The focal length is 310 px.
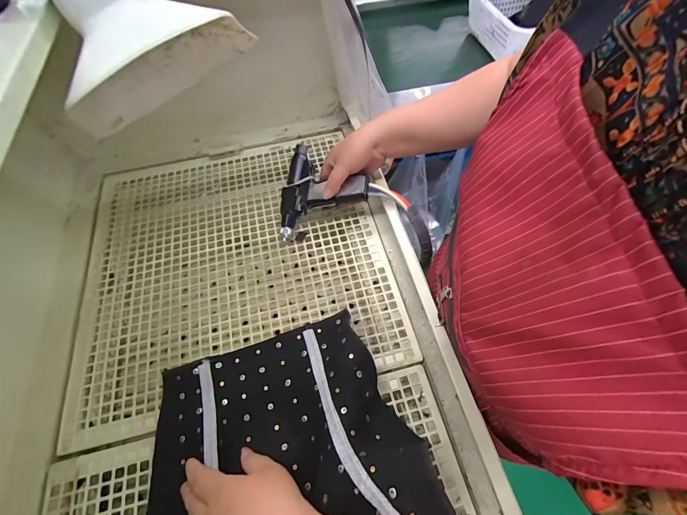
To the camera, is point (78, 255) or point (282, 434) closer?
point (282, 434)

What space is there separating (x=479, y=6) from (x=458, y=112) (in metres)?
0.616

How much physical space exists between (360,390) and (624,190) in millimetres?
288

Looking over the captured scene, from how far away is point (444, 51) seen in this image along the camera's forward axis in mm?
896

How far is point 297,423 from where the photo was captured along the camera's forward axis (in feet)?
1.179

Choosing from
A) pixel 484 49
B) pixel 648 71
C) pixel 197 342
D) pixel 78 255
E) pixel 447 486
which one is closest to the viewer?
pixel 648 71

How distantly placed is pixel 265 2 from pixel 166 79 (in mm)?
379

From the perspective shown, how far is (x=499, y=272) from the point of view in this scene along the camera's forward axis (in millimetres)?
224

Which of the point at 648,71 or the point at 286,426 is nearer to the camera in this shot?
the point at 648,71

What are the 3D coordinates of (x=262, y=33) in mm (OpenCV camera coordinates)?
(-114, -316, 438)

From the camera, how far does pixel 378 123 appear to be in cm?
42.2

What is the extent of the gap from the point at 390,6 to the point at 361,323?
0.928m

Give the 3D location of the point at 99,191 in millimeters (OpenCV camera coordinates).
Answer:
(-431, -117, 551)

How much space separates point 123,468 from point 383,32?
106.4 centimetres

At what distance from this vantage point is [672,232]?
0.461 feet

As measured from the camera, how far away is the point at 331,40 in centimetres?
48.8

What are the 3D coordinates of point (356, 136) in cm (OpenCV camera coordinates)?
(1.8, -16.7, 43.1)

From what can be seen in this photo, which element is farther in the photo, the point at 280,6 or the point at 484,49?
the point at 484,49

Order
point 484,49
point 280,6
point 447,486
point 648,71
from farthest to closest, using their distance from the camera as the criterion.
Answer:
point 484,49, point 280,6, point 447,486, point 648,71

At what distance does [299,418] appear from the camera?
361 mm

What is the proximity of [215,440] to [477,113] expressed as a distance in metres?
0.500

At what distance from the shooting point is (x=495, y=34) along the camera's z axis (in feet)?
2.479

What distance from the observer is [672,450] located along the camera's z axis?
129 millimetres
